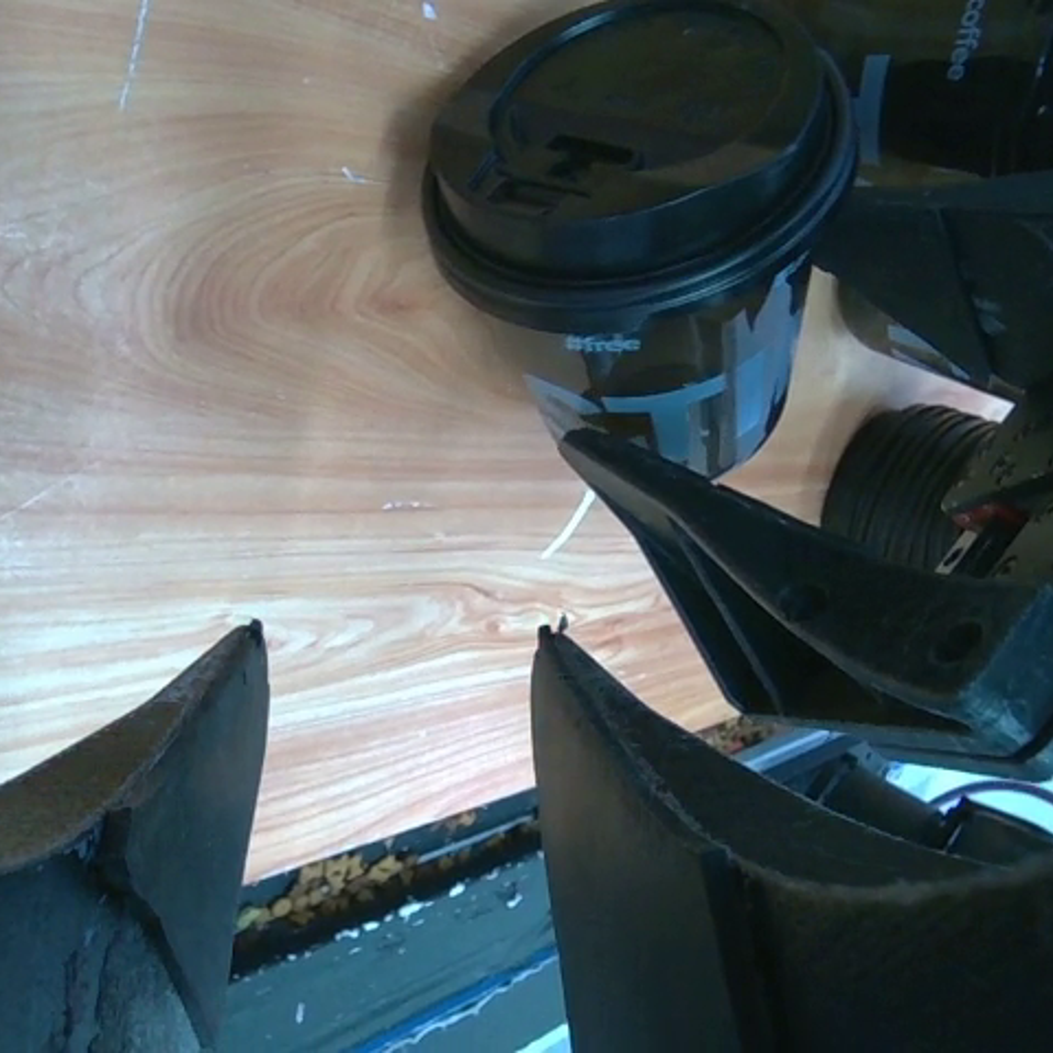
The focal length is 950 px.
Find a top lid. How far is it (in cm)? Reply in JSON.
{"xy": [646, 141], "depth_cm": 18.8}
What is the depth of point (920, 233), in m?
0.21
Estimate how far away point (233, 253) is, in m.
0.20
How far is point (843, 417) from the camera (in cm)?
41.7
